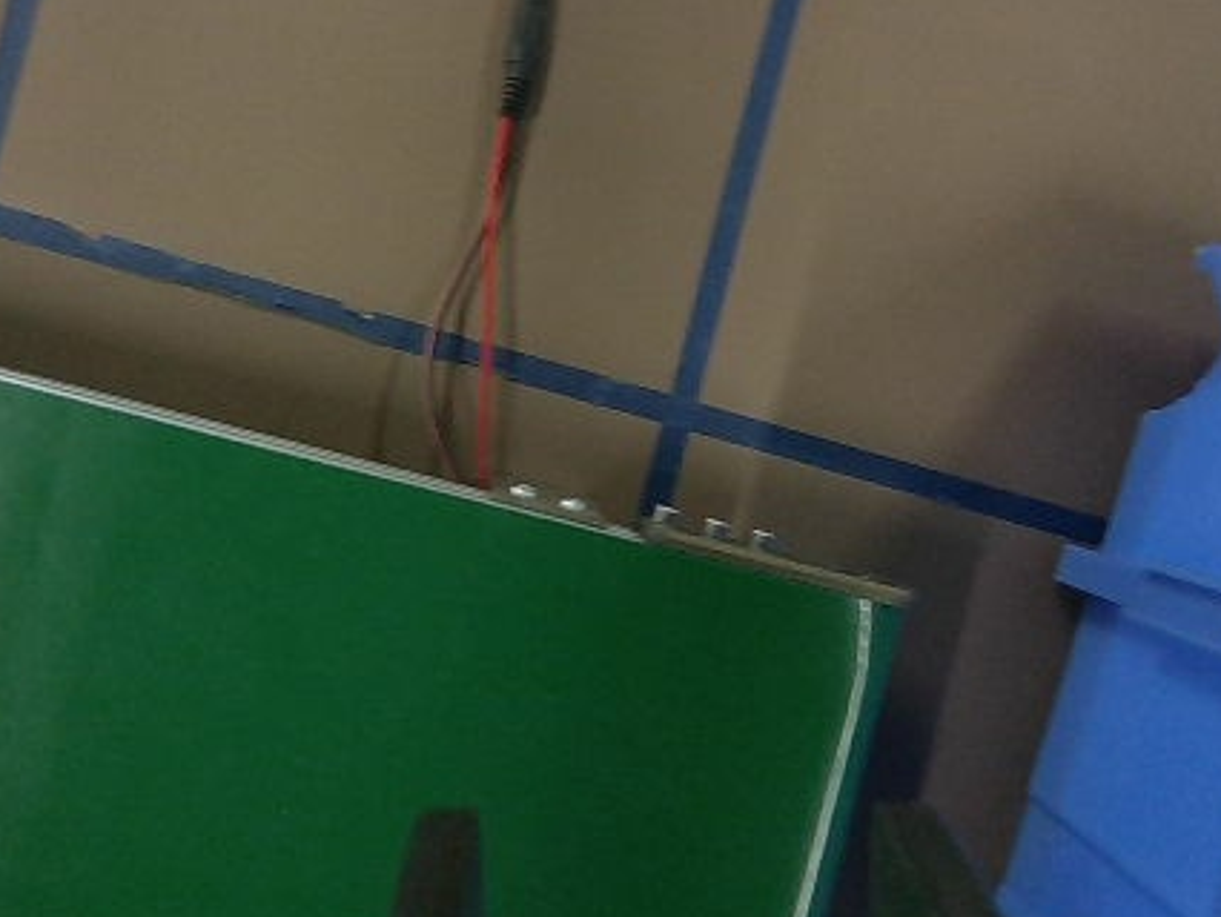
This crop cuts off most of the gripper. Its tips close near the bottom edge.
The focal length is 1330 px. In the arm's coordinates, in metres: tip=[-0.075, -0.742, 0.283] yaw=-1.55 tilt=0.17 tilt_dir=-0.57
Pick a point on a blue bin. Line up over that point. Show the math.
Blue bin: pixel (1179, 766)
Spot straight below the gripper: (552, 630)
Error right in the picture ≈ 0.171 m
Error up in the picture ≈ -0.041 m
Picture right, in the arm's axes = (cos(yaw), sin(yaw)) = (cos(-1.55), sin(-1.55)) = (0.021, -1.000)
Picture up, in the arm's axes = (-sin(yaw), cos(yaw)) = (1.000, 0.021)
Move = error right × picture right + error up × picture up = 0.171 × (0.021, -1.000) + (-0.041) × (1.000, 0.021) = (-0.037, -0.172) m
Target = tip + move = (-0.075, -0.742) + (-0.037, -0.172) = (-0.112, -0.914) m
Length of the move = √((-0.037)² + (-0.172)²) = 0.176 m
Lined up before the move (within 0.02 m)? 0.176 ≥ 0.02, so no
